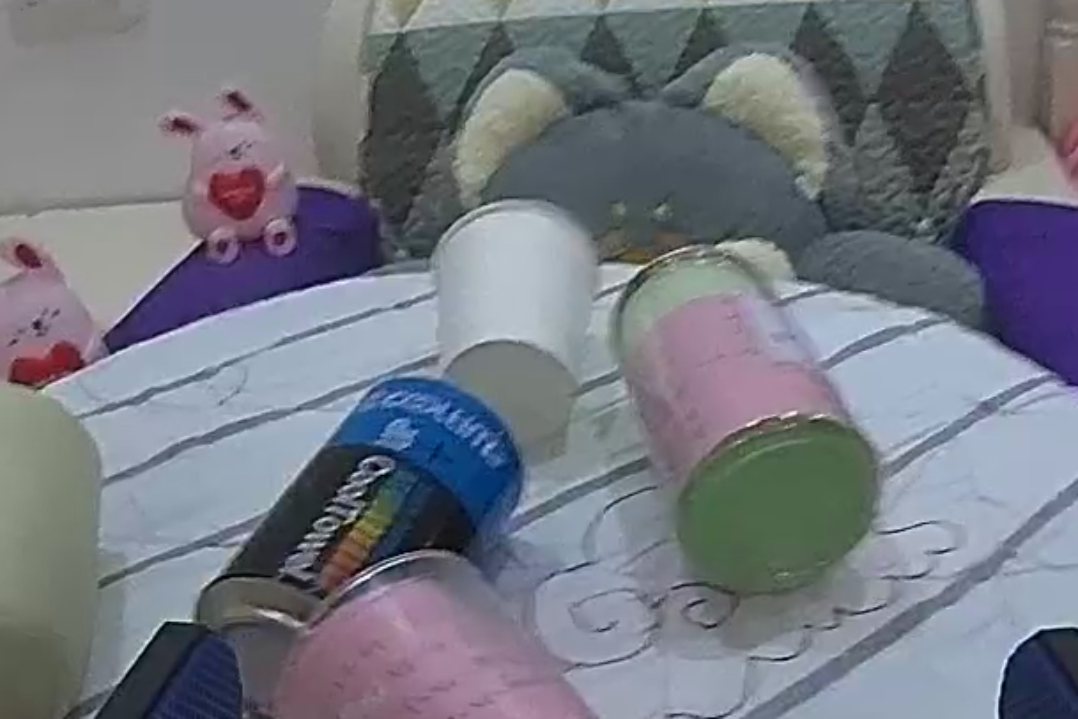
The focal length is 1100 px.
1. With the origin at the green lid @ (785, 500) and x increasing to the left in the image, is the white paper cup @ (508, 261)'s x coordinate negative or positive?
positive
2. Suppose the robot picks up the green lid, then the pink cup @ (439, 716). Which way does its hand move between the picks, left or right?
left
